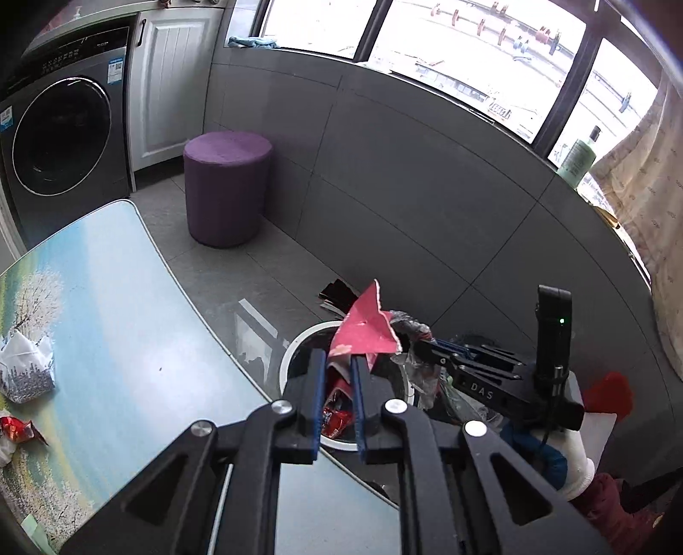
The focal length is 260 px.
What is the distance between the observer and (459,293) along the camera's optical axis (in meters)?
0.704

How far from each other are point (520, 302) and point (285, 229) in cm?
87.7

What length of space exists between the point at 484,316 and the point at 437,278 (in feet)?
0.603

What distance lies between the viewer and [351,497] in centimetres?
15.8

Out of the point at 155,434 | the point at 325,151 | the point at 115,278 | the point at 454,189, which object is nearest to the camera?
the point at 155,434

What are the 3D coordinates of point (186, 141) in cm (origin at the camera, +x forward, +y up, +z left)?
(101.3, 74.4, 77.0)

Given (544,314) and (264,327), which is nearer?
(544,314)

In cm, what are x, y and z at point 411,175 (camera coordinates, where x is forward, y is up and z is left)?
(62.0, 29.1, -19.1)

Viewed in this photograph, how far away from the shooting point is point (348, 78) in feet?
1.821

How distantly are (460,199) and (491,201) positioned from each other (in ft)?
0.262

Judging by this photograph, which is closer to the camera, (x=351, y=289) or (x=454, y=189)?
(x=454, y=189)

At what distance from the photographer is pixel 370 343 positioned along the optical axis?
0.135 meters

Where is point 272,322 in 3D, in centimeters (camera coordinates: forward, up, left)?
(77.5, -10.4, 19.7)

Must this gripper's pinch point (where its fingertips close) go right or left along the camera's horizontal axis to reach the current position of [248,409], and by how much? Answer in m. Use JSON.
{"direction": "left", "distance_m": 0.071}

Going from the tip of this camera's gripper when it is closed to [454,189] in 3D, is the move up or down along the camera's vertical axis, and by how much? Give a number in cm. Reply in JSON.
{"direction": "up", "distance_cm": 27.6}

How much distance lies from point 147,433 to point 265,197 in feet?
3.281

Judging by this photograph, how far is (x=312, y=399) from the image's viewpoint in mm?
85

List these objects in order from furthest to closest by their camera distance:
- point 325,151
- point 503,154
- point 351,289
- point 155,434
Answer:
point 351,289
point 325,151
point 503,154
point 155,434

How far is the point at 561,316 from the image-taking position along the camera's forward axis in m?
0.137

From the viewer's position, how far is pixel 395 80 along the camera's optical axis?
1.616 ft

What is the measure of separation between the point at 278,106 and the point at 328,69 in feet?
0.815

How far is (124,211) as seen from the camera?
264 millimetres

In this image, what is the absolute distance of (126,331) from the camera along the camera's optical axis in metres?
0.182

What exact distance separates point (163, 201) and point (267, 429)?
1263 millimetres

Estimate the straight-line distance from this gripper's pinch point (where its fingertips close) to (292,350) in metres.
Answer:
0.327

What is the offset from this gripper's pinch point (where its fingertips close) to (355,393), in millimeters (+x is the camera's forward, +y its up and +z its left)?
(-39, -4, -7)

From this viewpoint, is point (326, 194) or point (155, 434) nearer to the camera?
point (155, 434)
